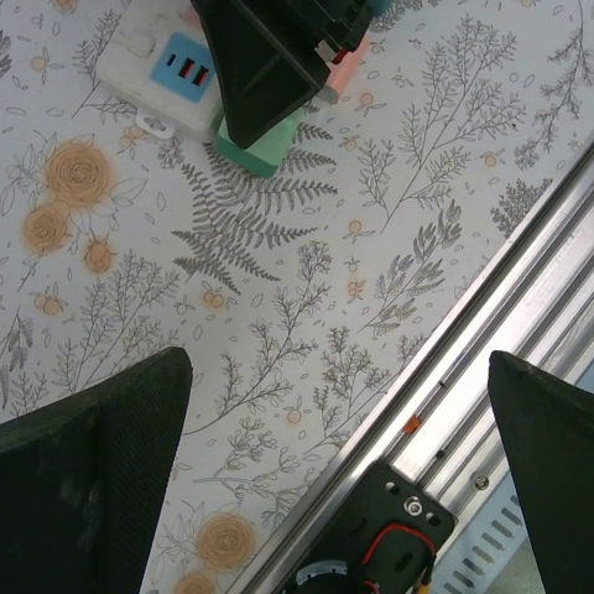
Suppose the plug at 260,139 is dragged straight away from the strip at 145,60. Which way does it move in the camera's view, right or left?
Right.
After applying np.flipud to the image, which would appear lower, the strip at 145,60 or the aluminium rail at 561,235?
The strip.
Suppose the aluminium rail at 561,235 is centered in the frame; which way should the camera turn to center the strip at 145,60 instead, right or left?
Left.
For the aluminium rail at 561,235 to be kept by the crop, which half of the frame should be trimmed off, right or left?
Left.
